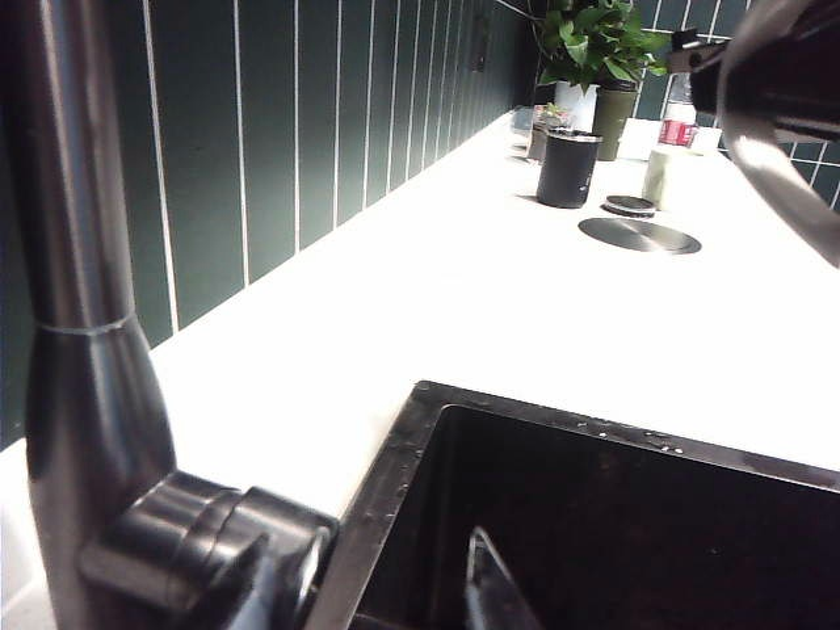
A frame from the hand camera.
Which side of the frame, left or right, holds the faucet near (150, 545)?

Left.

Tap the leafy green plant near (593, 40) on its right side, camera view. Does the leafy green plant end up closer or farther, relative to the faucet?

Closer.

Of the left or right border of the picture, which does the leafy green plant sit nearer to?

Right.

